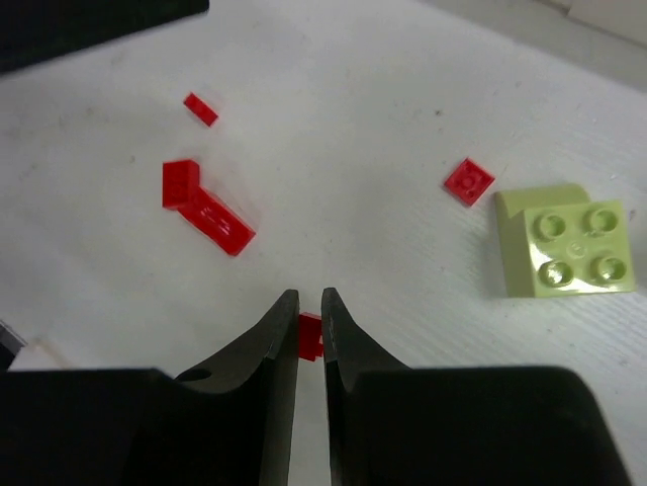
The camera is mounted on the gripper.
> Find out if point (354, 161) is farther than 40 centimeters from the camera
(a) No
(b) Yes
a
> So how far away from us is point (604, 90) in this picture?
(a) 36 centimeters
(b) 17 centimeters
b
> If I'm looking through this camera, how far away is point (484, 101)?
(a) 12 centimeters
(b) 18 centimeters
b
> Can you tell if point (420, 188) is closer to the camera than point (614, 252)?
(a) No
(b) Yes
a
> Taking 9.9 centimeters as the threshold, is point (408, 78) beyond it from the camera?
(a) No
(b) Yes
b
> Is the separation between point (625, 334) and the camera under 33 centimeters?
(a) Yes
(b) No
a
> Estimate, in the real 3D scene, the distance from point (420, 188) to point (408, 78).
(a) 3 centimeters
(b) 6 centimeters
b
